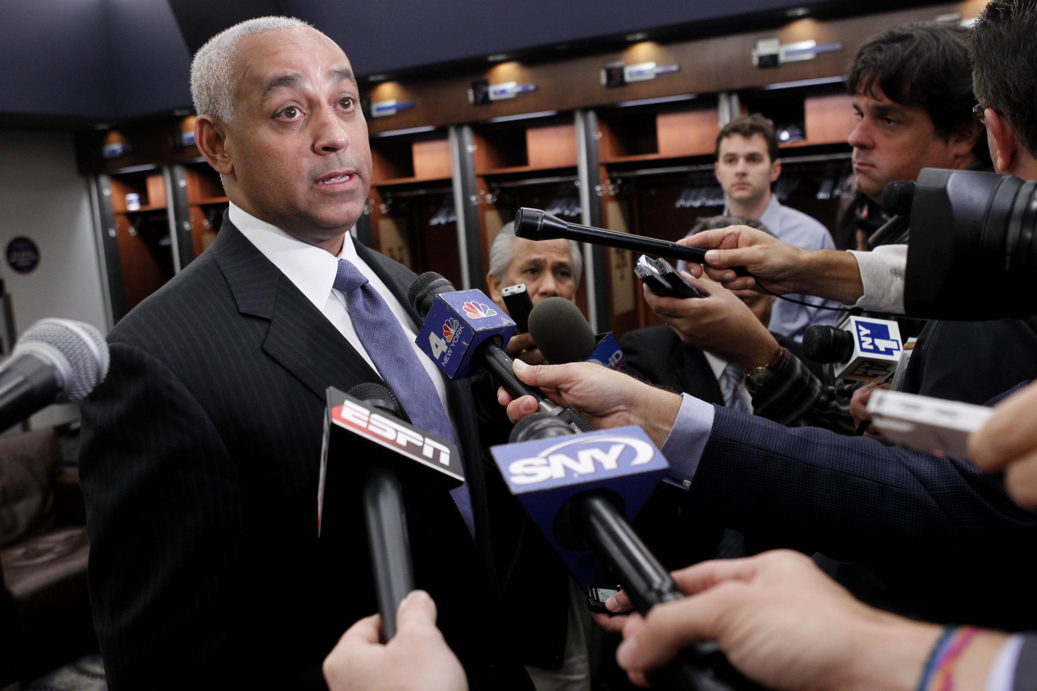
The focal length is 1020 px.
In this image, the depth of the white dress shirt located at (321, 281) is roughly 1018 millimetres.
